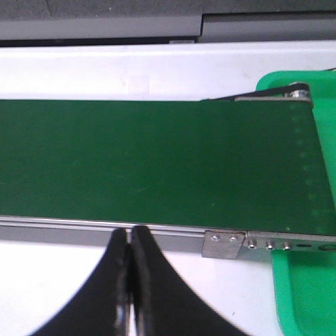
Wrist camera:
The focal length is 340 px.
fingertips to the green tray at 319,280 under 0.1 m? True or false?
False
